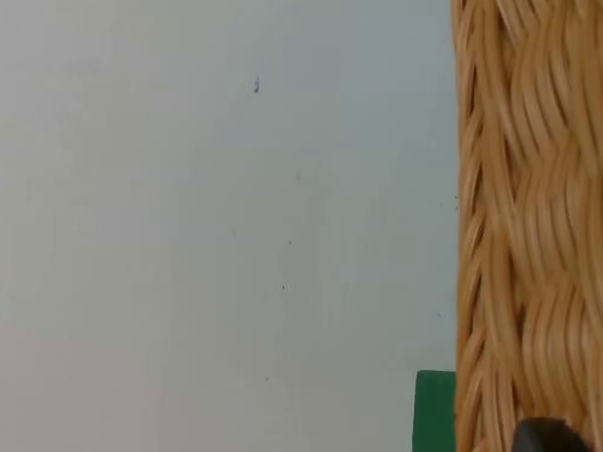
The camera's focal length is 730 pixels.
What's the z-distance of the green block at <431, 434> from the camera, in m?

approx. 0.267 m

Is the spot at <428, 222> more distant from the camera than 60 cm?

no

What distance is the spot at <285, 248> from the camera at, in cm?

approx. 28.8 cm

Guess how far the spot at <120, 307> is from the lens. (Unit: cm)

approx. 24.9 cm

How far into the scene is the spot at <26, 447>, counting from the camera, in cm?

approx. 23.0 cm

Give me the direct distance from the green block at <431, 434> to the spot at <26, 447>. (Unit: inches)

approx. 5.5 in

